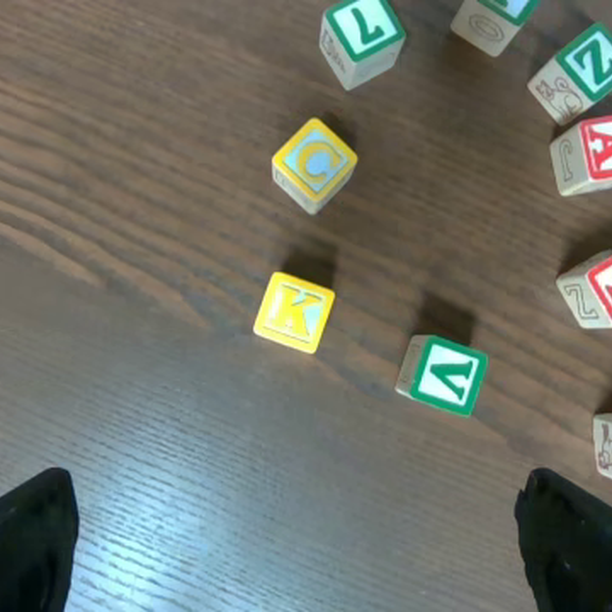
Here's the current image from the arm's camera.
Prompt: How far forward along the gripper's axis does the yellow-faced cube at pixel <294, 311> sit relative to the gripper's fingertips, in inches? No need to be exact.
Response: 6

